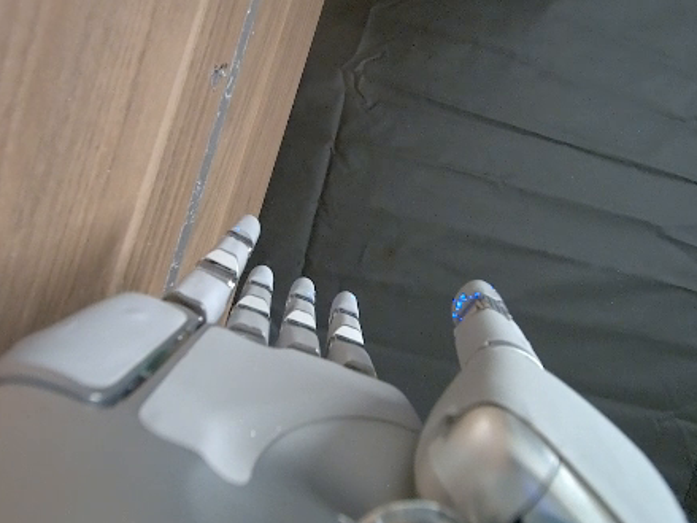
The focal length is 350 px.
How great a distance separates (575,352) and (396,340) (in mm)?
291

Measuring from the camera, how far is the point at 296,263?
54.6 centimetres

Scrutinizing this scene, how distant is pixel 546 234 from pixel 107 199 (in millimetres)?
605

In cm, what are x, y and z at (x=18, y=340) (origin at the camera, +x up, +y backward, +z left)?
(-3.2, -13.8, 14.3)

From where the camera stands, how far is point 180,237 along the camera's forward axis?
272 millimetres

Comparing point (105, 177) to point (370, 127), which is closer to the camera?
point (105, 177)

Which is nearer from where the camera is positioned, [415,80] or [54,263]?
[54,263]

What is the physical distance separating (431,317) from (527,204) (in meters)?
0.222

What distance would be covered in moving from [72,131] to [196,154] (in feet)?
0.403

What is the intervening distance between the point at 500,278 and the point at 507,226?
0.077 m

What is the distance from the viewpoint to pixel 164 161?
0.704 ft

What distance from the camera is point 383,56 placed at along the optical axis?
0.544 metres

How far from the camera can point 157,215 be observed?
0.225 m

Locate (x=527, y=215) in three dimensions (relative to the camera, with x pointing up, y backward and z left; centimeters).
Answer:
(6.7, -58.6, -27.8)

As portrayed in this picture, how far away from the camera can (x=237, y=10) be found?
25.3 cm

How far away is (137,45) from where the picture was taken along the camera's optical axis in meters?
0.159

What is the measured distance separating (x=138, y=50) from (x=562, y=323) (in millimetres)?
652

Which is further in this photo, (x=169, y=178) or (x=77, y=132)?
(x=169, y=178)

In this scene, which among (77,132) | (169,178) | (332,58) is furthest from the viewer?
(332,58)

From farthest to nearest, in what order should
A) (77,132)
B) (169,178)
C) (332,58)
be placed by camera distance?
(332,58) → (169,178) → (77,132)

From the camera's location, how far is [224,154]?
0.315m

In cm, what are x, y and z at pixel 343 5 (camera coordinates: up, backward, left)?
(35.5, -53.2, 1.0)

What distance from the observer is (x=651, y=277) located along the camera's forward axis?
616 mm
